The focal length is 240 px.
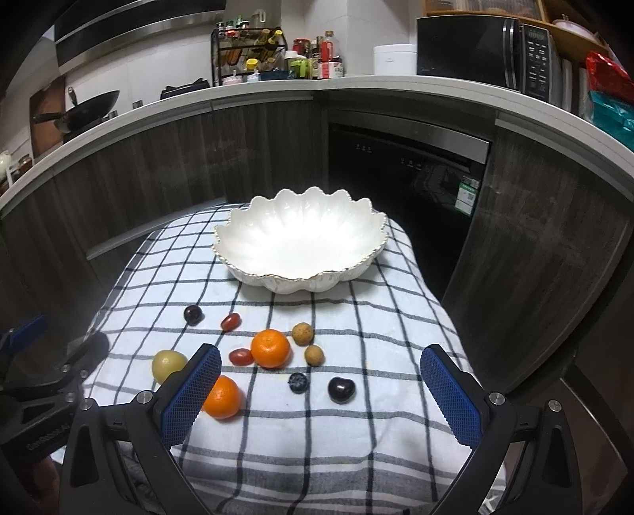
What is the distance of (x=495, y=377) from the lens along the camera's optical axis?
0.501m

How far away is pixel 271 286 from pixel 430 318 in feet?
0.723

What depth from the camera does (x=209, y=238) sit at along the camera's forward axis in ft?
1.613

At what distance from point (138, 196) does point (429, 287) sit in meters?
0.969

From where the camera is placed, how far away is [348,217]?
469mm

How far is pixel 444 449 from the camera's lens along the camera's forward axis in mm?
166

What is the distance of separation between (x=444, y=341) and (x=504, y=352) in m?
0.381

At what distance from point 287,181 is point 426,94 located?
0.609 m

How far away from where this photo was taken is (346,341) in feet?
0.964

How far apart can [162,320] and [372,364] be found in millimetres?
312

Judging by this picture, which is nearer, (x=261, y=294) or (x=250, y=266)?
(x=261, y=294)

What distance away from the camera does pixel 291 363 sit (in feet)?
0.892

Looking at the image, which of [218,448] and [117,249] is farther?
[117,249]

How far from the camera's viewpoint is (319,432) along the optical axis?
204 millimetres

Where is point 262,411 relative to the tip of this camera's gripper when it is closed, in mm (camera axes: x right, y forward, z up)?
(-62, 94, -109)

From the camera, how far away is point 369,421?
0.211 meters

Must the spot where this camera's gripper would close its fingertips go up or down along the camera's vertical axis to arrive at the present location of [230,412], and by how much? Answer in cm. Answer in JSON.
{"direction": "down", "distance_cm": 10.2}

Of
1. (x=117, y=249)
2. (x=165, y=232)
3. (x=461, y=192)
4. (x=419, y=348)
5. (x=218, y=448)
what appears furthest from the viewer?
(x=117, y=249)

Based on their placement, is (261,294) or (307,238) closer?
(261,294)

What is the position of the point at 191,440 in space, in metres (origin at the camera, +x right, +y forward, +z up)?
(-0.134, 0.184, -0.175)

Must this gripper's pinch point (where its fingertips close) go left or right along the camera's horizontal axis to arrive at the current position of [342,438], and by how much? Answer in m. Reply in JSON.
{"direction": "right", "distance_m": 0.021}

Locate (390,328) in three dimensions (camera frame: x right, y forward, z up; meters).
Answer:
(0.092, 0.303, -0.072)

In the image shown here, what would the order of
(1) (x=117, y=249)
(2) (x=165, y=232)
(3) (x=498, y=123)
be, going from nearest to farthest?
(3) (x=498, y=123)
(2) (x=165, y=232)
(1) (x=117, y=249)

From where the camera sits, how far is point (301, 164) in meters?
0.875

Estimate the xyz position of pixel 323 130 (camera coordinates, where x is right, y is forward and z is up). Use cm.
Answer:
(1.4, 82.2, 54.5)

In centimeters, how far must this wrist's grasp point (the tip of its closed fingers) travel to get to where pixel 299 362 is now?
16.1

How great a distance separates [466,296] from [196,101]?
94.4 centimetres
